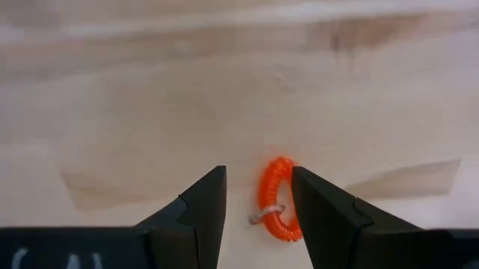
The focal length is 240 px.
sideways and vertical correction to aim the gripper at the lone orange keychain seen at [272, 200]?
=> right by 1.1 centimeters, down by 3.9 centimeters
